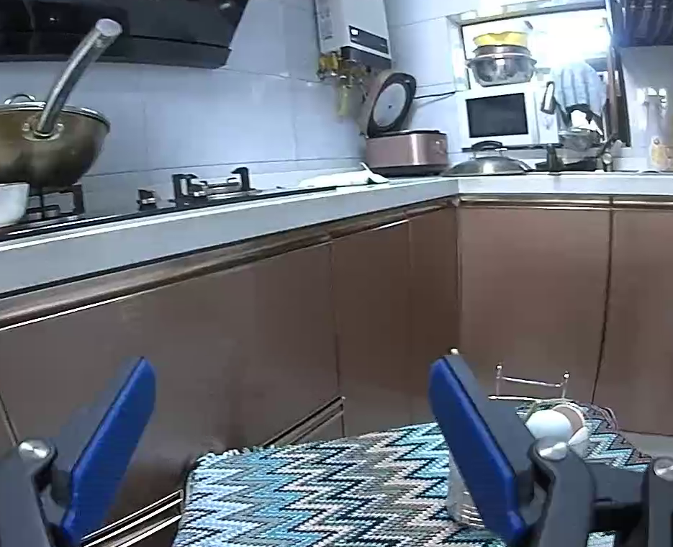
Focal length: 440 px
Prompt: Along the viewing direction, how far away is the spot at [170, 87]?
Response: Estimated at 1.076 meters.

Prompt: Say which is more distant from the camera: the spot at [633, 270] or the basket located at [552, 422].
Response: The spot at [633, 270] is the more distant one.

Prompt: Compute the depth of the spot at [252, 371] in camera coordinates.
Response: 0.649 meters, roughly.

Prompt: Estimate the distance between the camera and the spot at [294, 212].
Response: The spot at [294, 212] sits about 0.678 meters away.

Prompt: Please give distance of the spot at [294, 212] from the basket located at [552, 422].
Response: roughly 0.477 meters

Prompt: What's the camera's distance to the spot at [239, 154]?
Response: Its depth is about 1.301 meters.

Prompt: Find out if the spot at [100, 188] is farther than 2 meters from the camera
Answer yes or no.
Response: No

